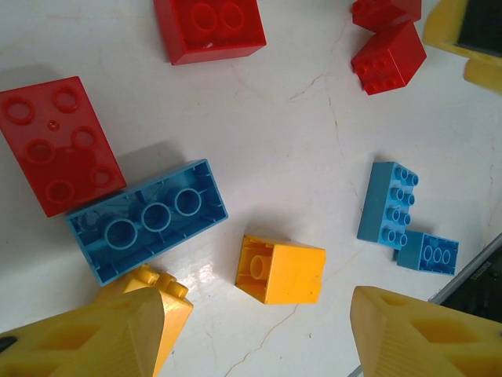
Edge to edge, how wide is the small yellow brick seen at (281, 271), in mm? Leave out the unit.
33
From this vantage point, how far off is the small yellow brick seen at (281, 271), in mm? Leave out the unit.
162
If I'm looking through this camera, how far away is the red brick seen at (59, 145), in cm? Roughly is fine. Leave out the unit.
12
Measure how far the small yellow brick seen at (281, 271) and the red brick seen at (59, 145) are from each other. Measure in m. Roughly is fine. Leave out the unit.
0.12
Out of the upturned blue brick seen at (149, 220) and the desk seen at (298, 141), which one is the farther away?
desk
